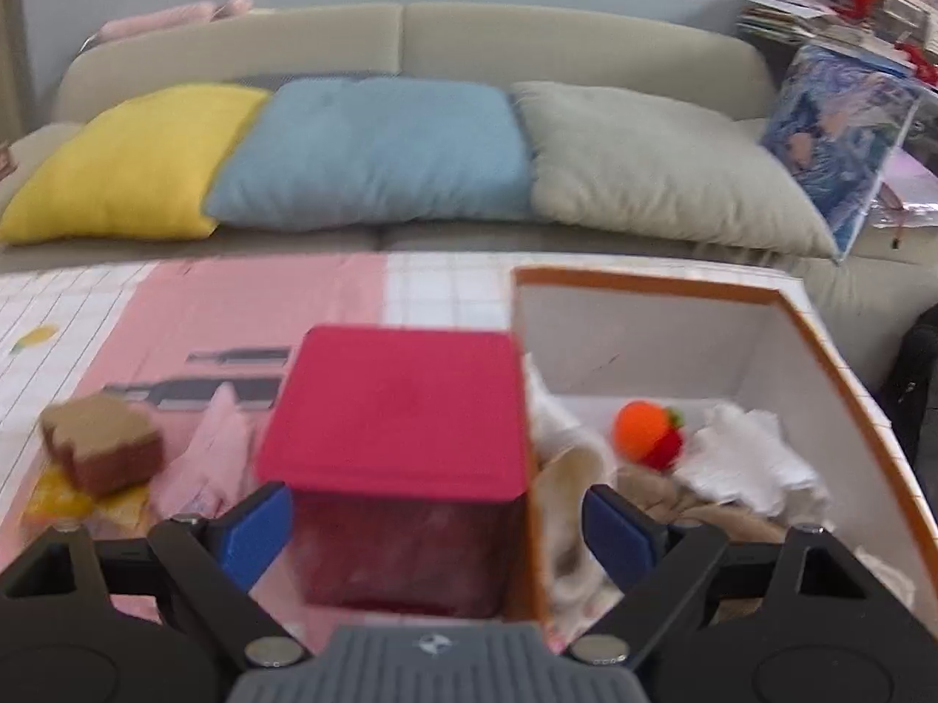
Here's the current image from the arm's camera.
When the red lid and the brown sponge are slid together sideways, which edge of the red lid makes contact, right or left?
Left.

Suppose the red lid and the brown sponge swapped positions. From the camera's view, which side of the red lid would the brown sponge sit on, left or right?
Right.

